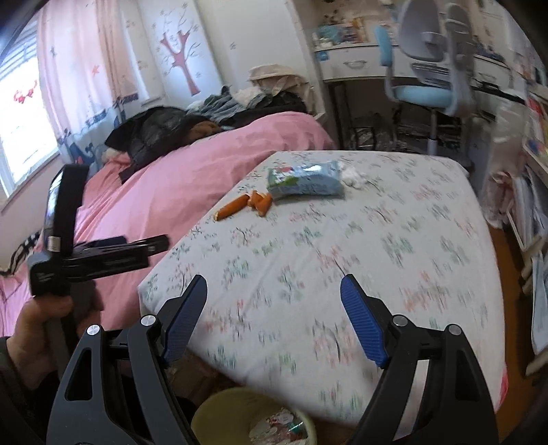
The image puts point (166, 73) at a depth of one hundred twenty-nine centimetres.
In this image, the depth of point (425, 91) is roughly fifty-two centimetres.
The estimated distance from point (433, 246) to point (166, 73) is two hundred two centimetres.
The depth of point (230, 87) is one hundred eight centimetres.
